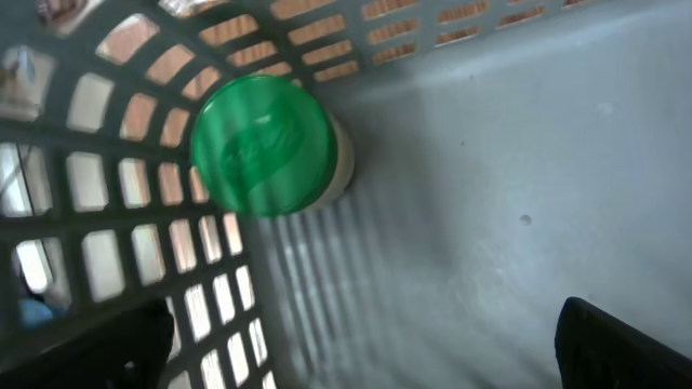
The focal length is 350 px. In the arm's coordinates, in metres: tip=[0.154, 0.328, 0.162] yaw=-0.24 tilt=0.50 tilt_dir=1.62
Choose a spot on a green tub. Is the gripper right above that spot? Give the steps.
Green tub: at (262, 146)
Spot straight below the gripper: (377, 251)
Gap right in the image ≈ -0.047 m
Gap up in the image ≈ 0.057 m
Image right, in the arm's axes = (cos(yaw), sin(yaw)) = (cos(-0.24), sin(-0.24)) = (0.971, -0.238)
Image up, in the arm's axes = (-sin(yaw), cos(yaw)) = (0.238, 0.971)
Move = gap right × image right + gap up × image up = -0.047 × (0.971, -0.238) + 0.057 × (0.238, 0.971) = (-0.032, 0.067) m
New position = tip + move = (0.154, 0.328) + (-0.032, 0.067) = (0.122, 0.395) m
Length of the move = √((-0.032)² + 0.067²) = 0.074 m
Lined up (within 0.02 m)? 0.074 ≥ 0.02, so no
